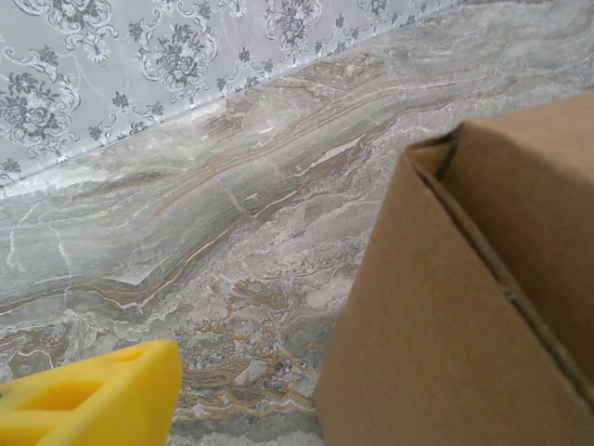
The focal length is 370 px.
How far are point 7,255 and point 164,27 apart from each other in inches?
7.50

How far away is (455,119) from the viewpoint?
0.304 m

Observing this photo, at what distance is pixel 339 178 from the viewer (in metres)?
0.259

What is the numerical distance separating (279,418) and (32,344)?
0.132 m

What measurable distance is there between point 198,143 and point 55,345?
0.163 metres

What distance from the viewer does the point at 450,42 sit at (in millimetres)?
383

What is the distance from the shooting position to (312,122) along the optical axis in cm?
29.8

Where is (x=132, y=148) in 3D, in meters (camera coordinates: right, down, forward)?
(-0.128, -0.057, 0.275)

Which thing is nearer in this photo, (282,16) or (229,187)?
(229,187)

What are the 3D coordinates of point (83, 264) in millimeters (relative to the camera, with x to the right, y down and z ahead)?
(-129, 24, 214)

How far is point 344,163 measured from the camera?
0.884 ft

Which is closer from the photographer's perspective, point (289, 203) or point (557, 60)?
point (289, 203)

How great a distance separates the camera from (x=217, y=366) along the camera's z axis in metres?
0.181

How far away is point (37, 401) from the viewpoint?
6.4 cm

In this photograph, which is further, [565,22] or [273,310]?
[565,22]

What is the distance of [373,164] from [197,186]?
0.128 metres

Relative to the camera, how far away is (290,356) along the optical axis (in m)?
0.184
